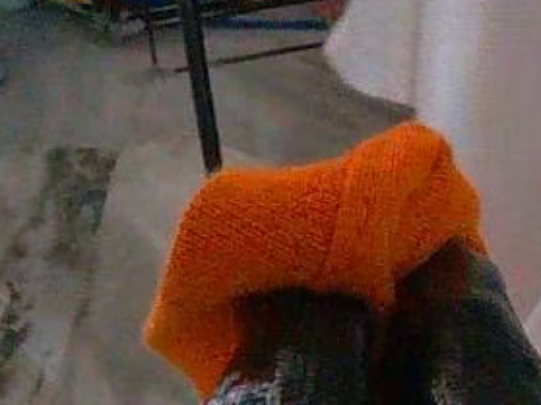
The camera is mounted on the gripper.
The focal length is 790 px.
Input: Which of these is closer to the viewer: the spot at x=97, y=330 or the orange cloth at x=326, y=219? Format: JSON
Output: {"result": "orange cloth at x=326, y=219"}
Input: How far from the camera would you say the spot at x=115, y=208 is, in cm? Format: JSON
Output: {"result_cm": 102.1}
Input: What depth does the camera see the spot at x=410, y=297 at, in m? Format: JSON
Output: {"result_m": 0.076}
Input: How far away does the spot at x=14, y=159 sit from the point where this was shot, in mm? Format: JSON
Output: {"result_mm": 1082}
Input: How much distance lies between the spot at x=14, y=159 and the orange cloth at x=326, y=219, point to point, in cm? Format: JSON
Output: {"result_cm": 107.2}
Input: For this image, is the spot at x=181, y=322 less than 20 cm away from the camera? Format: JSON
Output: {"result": true}
